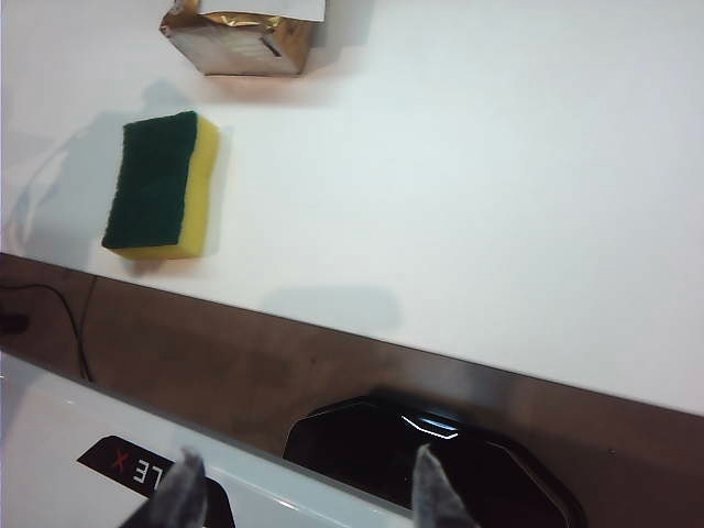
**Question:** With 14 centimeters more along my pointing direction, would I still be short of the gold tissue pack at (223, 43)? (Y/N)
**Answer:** Y

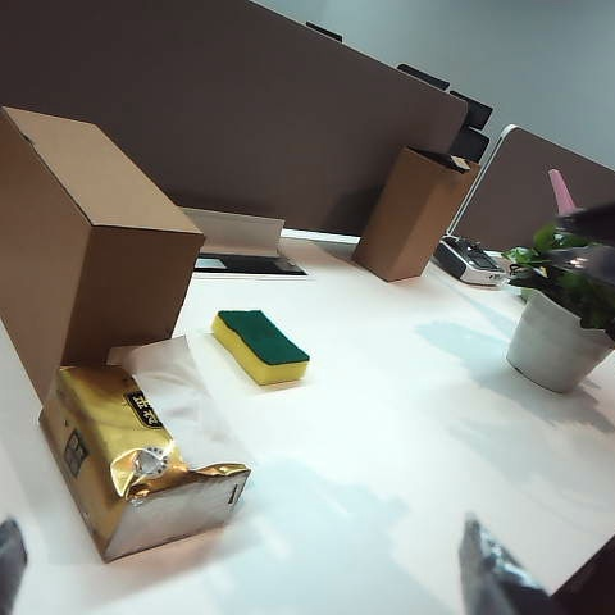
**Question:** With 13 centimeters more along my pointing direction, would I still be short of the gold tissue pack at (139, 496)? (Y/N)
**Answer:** Y

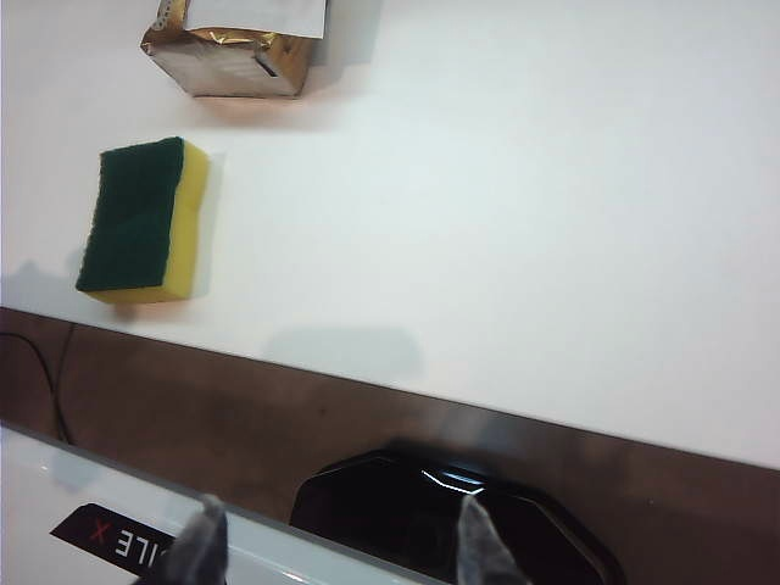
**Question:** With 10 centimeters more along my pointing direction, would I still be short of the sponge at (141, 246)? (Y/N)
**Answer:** Y

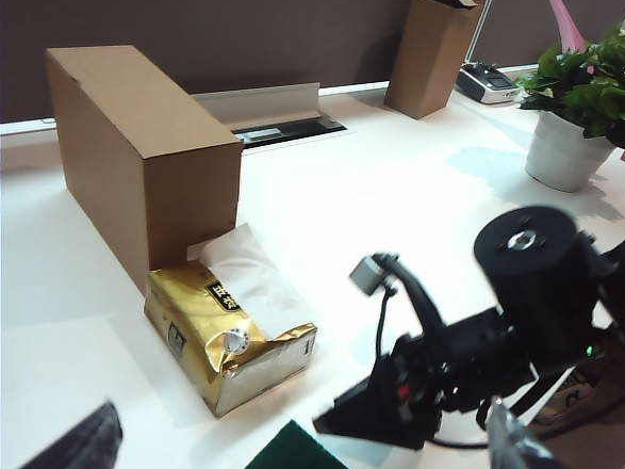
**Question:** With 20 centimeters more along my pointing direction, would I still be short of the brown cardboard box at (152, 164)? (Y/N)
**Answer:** Y

